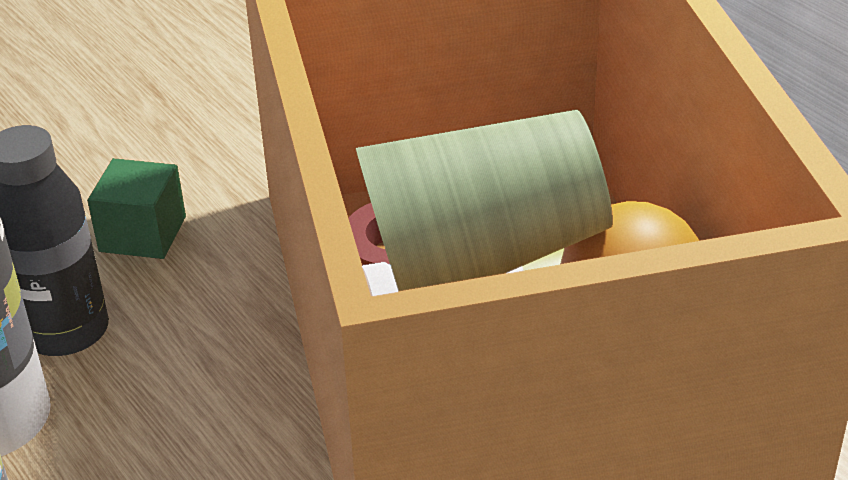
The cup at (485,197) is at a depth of 54.7 centimeters.
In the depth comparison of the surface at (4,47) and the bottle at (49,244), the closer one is the bottle at (49,244).
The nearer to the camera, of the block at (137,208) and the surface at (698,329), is the surface at (698,329).
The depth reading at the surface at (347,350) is 49.8 centimeters.
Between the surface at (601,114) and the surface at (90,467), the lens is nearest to the surface at (90,467).
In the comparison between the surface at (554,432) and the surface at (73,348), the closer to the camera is the surface at (554,432).
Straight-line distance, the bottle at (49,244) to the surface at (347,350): 24.3 centimeters.
